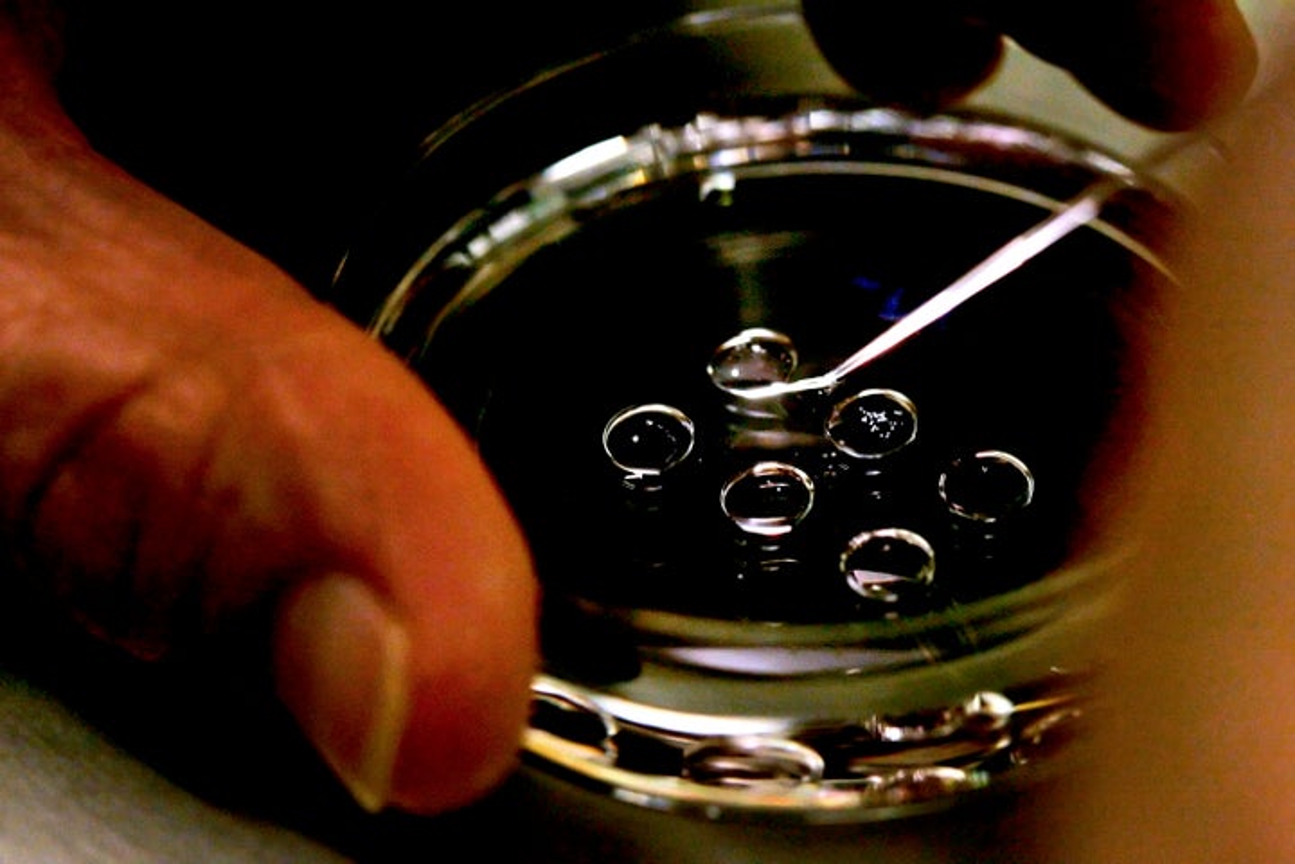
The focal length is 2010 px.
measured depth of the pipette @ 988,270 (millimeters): 130
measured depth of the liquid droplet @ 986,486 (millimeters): 115
